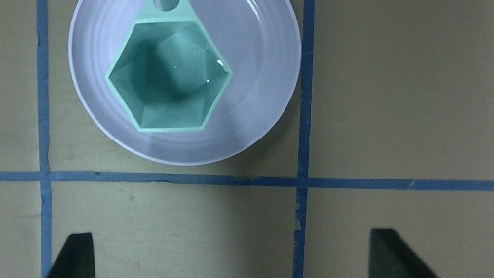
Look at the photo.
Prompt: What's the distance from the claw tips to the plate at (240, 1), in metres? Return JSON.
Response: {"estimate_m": 0.279}

